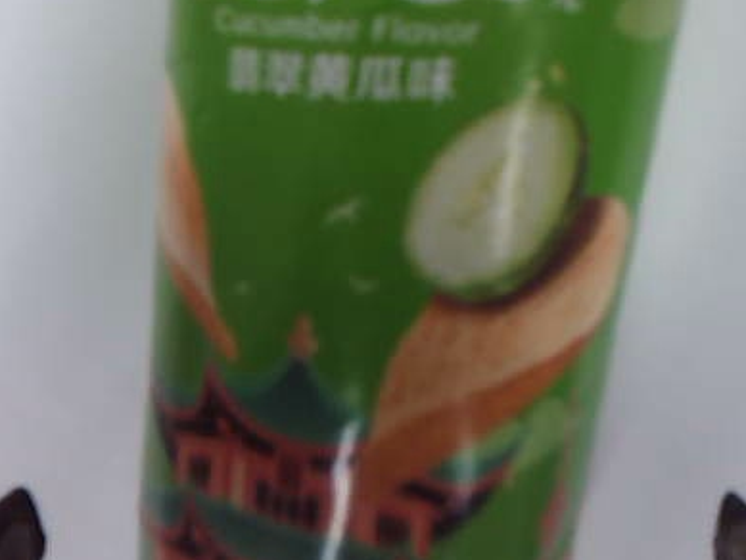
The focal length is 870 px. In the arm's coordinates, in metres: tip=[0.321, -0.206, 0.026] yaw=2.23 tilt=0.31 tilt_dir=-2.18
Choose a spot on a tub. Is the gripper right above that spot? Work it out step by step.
Tub: at (405, 154)
Spot straight below the gripper: (385, 481)
Gap right in the picture ≈ 0.002 m
Gap up in the picture ≈ 0.040 m
Picture right, in the arm's axes = (cos(yaw), sin(yaw)) = (cos(2.23), sin(2.23)) = (-0.612, 0.790)
Picture up, in the arm's axes = (-sin(yaw), cos(yaw)) = (-0.790, -0.612)
Move = gap right × picture right + gap up × picture up = 0.002 × (-0.612, 0.790) + 0.040 × (-0.790, -0.612) = (-0.033, -0.023) m
Goal = tip + move = (0.321, -0.206) + (-0.033, -0.023) = (0.288, -0.229) m
Distance to move = √((-0.033)² + (-0.023)²) = 0.040 m
Lined up (within 0.02 m)? 0.040 ≥ 0.02, so no
